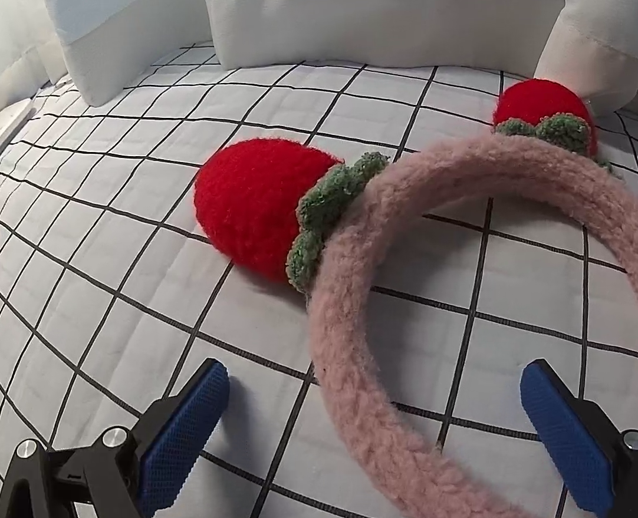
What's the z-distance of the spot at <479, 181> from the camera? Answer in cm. 12.9 cm
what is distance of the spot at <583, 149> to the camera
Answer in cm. 11.3 cm
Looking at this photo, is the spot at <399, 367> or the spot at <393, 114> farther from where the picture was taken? The spot at <393, 114>
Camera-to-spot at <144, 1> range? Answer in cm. 22.7 cm
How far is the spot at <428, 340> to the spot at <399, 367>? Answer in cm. 1.4 cm
